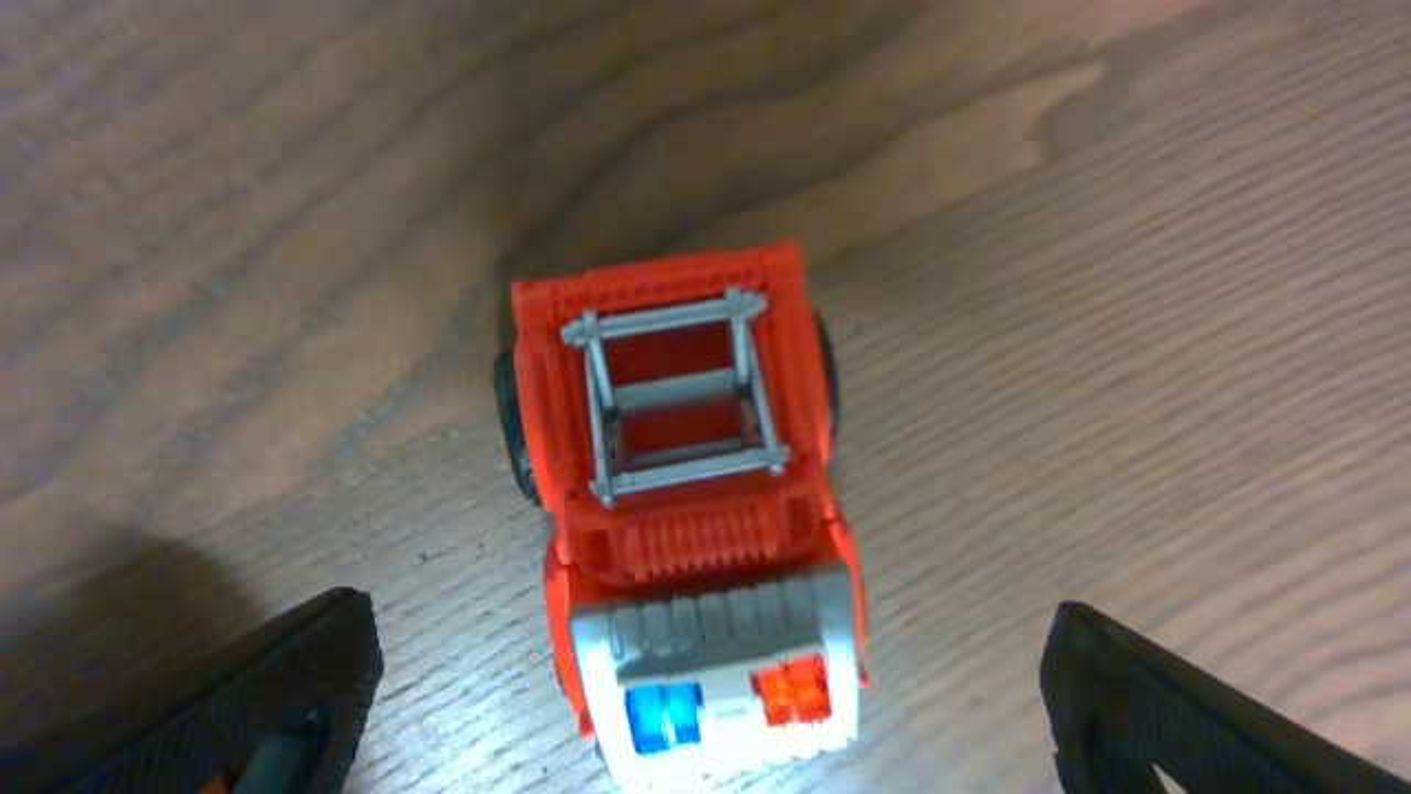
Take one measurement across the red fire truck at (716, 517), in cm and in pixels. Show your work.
Physical size ≈ 4.3 cm
Edges: (550, 545), (835, 498)
Size in the image = sqrt((835 - 550)^2 + (545 - 498)^2) = 289 px
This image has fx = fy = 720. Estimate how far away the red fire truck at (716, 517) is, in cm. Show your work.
Depth = focal length * physical size / size in the image = 720 * 4.3 / 289 = 10.7 cm
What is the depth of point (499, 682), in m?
0.17
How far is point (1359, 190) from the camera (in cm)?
17.1
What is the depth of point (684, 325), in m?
0.11
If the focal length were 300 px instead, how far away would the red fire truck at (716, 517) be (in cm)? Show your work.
Depth = focal length * physical size / size in the image = 300 * 4.3 / 289 = 4.5 cm
